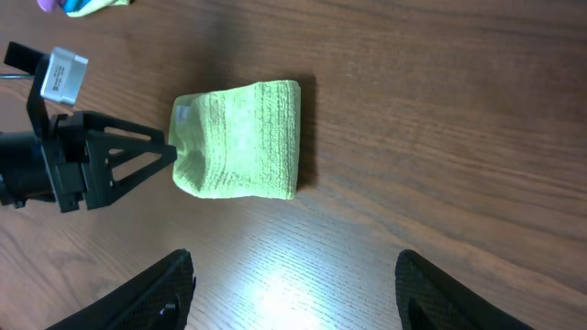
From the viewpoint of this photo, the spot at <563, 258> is 215 millimeters away.
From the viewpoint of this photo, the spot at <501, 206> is 234 millimeters away.
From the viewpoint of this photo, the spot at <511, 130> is 236 millimeters away.
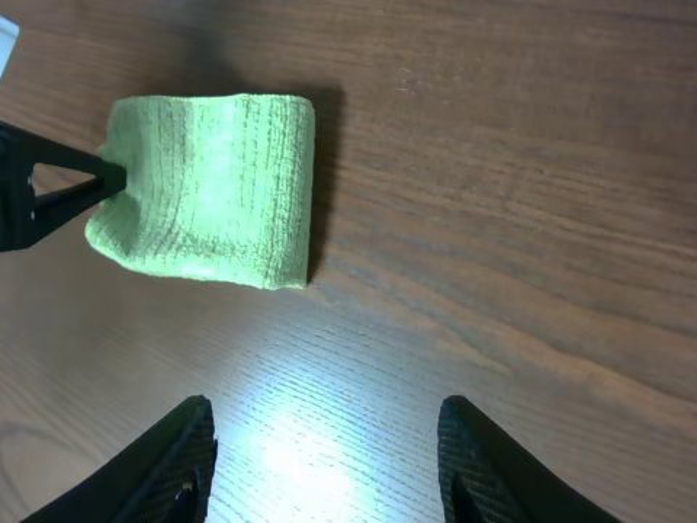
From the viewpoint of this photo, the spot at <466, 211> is 272 millimeters away.
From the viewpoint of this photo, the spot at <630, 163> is 247 millimeters away.
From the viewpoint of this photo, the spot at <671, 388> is 236 millimeters away.
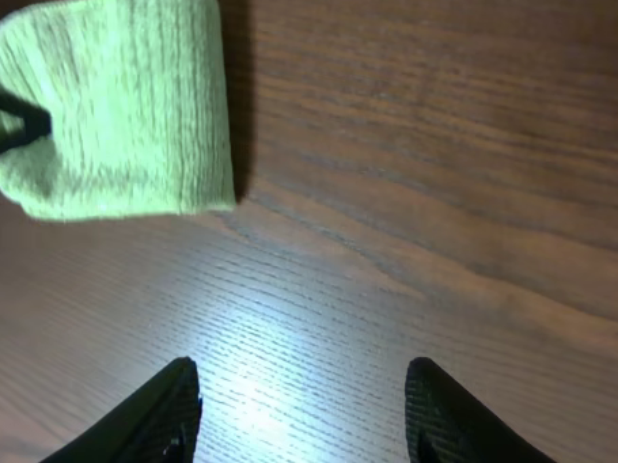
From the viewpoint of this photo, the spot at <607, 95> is 193 millimeters away.
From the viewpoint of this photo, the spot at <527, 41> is 200 millimeters away.
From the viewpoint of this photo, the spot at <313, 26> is 228 millimeters away.
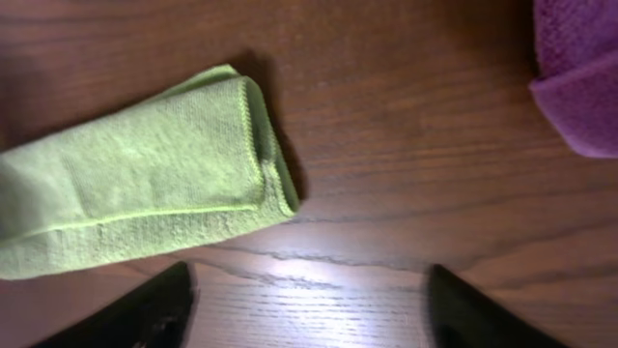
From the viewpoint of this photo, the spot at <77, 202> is 248 millimeters away.
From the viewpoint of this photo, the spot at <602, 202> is 159 millimeters away.
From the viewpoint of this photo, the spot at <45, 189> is 255 millimeters away.
